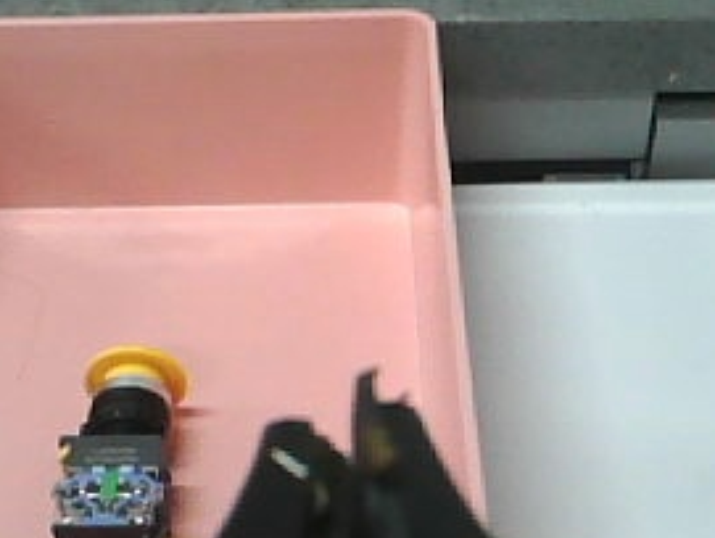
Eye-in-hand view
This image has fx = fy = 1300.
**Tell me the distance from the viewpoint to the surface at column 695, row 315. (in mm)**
The range from the camera to the surface at column 695, row 315 is 553 mm.

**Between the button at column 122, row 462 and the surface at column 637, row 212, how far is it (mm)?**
The surface at column 637, row 212 and the button at column 122, row 462 are 275 mm apart.

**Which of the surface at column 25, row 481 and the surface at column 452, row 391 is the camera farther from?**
Of the two, the surface at column 25, row 481 and the surface at column 452, row 391, the farther is the surface at column 25, row 481.

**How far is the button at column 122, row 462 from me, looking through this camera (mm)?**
The camera is separated from the button at column 122, row 462 by 452 mm.

